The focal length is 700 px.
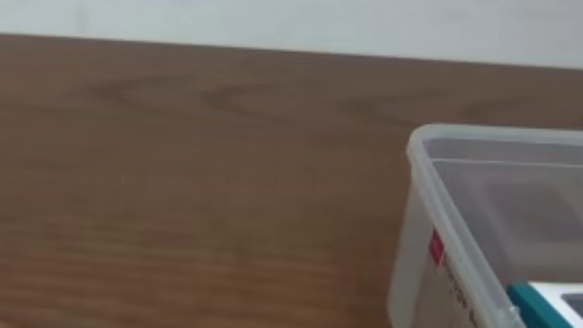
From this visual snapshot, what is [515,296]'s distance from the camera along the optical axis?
1.141ft

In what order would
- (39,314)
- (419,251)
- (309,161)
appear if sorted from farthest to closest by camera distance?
(309,161), (39,314), (419,251)

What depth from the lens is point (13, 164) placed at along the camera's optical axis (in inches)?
16.45

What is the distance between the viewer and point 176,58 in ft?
1.91

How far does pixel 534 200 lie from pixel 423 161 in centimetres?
9.2

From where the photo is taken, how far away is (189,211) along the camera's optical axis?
0.41 metres

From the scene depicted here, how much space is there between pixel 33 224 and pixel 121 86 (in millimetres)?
178

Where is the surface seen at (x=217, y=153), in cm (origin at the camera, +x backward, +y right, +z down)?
(-46.5, -5.1, -0.7)

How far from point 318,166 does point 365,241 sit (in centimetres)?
7.8

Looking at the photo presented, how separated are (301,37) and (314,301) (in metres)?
0.32

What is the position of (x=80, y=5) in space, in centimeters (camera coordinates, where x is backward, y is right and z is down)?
(-57.2, -18.0, -13.5)

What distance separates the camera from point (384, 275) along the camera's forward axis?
15.25 inches

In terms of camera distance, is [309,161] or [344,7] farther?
[344,7]

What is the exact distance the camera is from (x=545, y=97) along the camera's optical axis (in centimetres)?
62.1

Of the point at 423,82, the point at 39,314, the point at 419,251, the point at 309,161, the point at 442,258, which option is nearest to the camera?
the point at 442,258

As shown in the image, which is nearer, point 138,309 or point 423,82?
point 138,309

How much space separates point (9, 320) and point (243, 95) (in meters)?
0.28

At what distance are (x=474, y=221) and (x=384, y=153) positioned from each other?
15.0 cm

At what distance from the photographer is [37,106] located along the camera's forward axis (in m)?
0.48

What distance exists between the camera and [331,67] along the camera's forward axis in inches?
24.07

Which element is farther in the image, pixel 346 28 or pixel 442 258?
pixel 346 28

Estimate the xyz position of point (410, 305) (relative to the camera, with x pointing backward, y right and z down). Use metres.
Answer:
(-0.313, 0.050, 0.061)

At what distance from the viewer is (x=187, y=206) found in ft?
1.35
